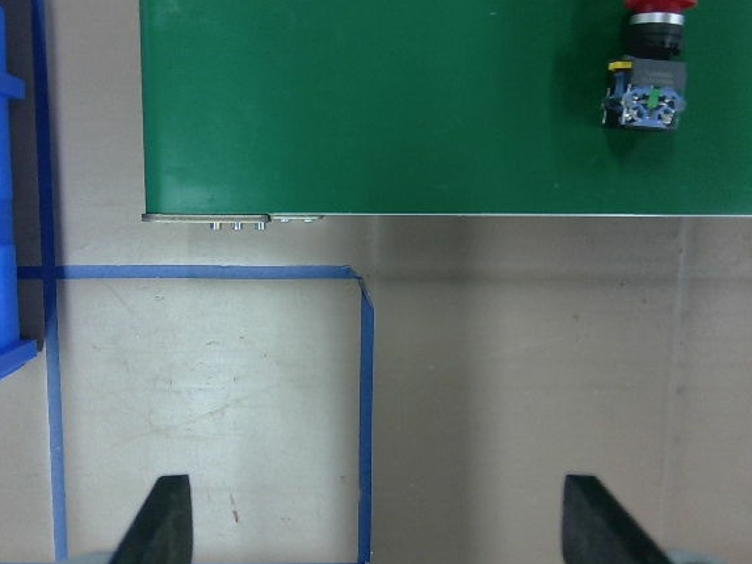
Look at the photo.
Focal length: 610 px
Prompt: Do we move right or left to line up with the red button @ [650, 62]?
Response: Right

Prompt: How far in the gripper's pointing direction does the red button @ [650, 62] lie beyond the fingertips?
Response: Around 0.226 metres

Prompt: Per the end effector's camera, does it need to go up or down to point at the red button @ [650, 62]?
Response: Up

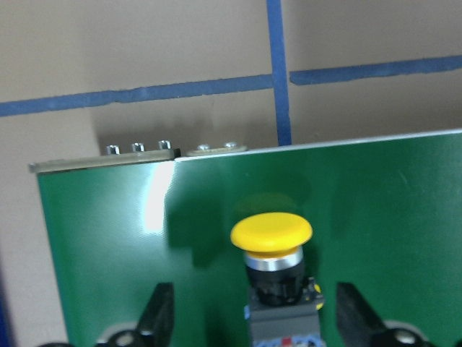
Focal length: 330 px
Prompt: How far in the gripper's pointing direction does the yellow-capped button lie beyond the fingertips?
Response: Around 0.012 metres

Prompt: Per the end effector's camera, does it need to go up or down to point at the yellow-capped button?
Response: Up

